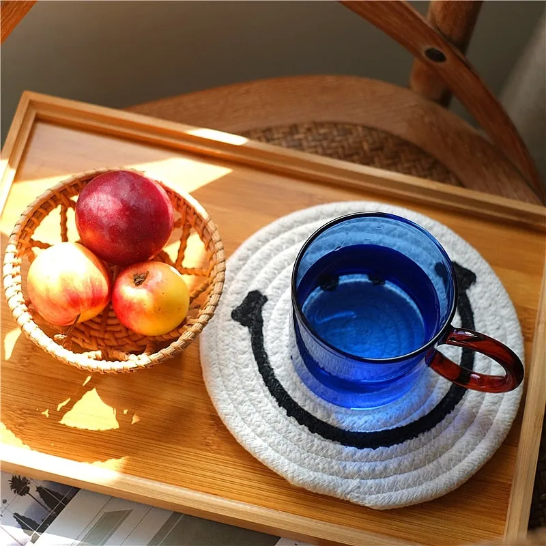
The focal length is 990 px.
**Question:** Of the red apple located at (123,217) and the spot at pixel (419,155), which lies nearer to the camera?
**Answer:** red apple located at (123,217)

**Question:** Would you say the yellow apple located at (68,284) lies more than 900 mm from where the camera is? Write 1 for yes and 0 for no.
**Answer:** 0

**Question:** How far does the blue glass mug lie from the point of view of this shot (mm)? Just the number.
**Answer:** 533

